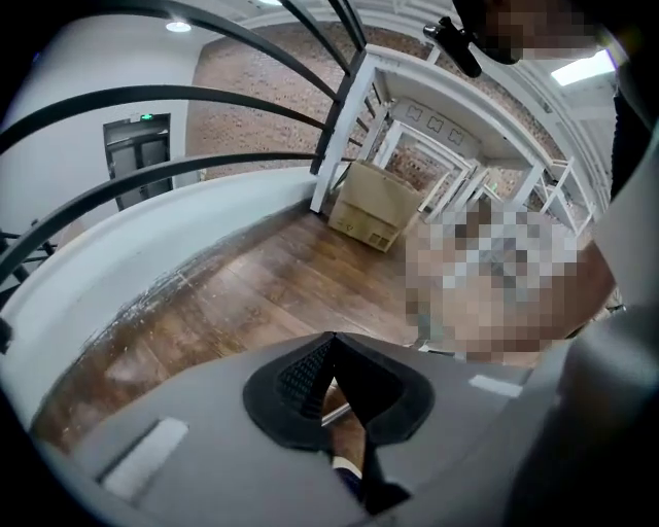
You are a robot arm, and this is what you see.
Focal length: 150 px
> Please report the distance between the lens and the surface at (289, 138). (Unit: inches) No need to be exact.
87
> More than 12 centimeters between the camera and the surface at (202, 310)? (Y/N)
Y
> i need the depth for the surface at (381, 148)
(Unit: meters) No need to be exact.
1.64
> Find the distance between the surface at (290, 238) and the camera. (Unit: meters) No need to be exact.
0.55
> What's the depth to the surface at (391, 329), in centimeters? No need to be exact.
42
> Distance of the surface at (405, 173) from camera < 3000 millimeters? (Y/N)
Y
